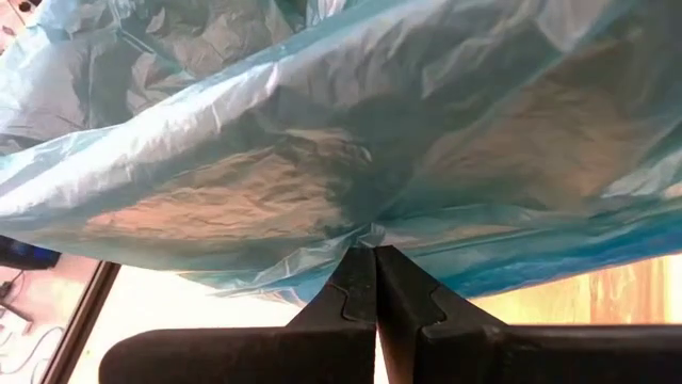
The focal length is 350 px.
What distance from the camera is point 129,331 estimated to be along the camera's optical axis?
38.2cm

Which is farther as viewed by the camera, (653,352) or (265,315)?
(265,315)

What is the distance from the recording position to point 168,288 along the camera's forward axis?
384 millimetres

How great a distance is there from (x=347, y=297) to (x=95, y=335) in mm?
475

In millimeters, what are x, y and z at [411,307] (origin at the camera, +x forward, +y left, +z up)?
(64, -13, -21)

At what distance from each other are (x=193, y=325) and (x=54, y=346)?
0.212m

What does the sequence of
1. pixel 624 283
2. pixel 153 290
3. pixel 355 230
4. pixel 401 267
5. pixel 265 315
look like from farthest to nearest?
pixel 153 290 → pixel 265 315 → pixel 624 283 → pixel 355 230 → pixel 401 267

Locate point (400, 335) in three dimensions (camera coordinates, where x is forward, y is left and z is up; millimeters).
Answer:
(71, -12, -29)

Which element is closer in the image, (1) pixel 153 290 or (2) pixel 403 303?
(2) pixel 403 303

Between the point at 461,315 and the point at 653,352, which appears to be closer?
the point at 653,352

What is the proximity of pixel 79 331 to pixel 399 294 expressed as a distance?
0.495 meters

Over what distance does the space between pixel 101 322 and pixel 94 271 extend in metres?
0.067

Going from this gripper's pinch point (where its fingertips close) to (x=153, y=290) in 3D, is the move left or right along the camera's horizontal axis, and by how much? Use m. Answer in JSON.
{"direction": "left", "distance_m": 0.228}

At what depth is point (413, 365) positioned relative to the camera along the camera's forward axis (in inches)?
2.50

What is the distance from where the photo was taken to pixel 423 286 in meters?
0.071

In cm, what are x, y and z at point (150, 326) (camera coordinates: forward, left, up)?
(37.0, 20.9, -14.2)

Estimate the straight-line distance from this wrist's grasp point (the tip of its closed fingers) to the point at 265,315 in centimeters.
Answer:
23.7

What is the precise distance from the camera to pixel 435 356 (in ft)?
0.177

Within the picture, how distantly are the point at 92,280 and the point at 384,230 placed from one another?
471 mm

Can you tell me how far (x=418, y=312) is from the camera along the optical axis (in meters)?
0.062

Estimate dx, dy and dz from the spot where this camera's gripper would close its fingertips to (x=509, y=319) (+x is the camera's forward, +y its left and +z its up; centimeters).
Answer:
(11.5, -9.9, -6.2)

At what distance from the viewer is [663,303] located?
0.194m

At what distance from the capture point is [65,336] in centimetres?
40.9

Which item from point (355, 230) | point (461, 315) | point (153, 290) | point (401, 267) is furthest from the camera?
point (153, 290)

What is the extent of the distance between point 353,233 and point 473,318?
0.180ft

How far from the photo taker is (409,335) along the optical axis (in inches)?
2.56

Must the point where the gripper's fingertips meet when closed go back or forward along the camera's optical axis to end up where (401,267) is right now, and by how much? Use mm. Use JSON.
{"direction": "back", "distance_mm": 28}
